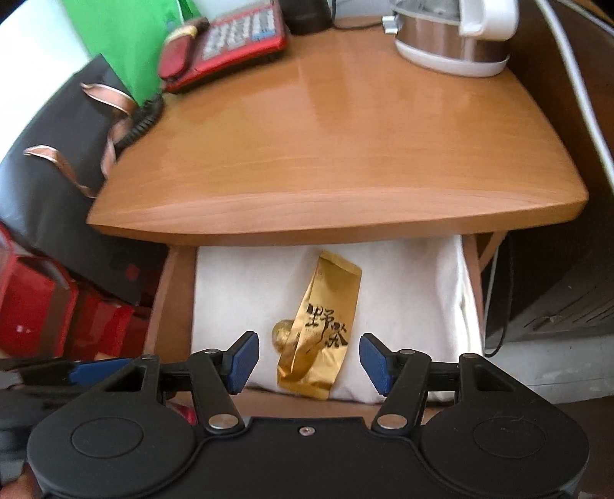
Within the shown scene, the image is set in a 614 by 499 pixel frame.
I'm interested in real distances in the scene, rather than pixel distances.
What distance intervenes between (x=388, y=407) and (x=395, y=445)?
13 mm

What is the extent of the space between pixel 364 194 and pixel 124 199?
231 mm

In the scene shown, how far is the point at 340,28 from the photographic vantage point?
303 millimetres

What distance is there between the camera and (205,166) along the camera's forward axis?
0.22m

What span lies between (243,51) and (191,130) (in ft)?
0.39

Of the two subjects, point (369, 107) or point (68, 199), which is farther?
point (68, 199)

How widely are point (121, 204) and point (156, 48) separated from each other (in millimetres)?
358

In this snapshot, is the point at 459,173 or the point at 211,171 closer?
the point at 459,173

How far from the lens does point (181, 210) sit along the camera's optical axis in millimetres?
208

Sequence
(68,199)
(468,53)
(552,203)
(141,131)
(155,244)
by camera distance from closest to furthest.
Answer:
(552,203), (468,53), (68,199), (141,131), (155,244)

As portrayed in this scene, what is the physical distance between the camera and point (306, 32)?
0.31 m

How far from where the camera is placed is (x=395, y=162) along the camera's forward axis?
0.582 ft

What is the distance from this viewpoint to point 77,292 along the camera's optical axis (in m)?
0.27

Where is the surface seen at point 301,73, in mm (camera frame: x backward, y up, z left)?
(-257, 209, 11)

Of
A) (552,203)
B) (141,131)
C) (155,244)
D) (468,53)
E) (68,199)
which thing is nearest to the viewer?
(552,203)

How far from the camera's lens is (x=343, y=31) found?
30.1cm

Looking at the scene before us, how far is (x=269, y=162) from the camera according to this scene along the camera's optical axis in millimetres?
203

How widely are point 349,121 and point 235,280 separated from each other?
21.1 cm

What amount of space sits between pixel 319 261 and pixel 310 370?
106 mm

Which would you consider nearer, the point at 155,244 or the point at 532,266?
the point at 532,266

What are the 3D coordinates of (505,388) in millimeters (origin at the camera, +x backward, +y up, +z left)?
(-65, -35, -57)

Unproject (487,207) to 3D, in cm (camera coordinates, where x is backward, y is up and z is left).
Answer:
(-15.2, 3.8, -10.9)

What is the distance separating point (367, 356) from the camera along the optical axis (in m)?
0.12
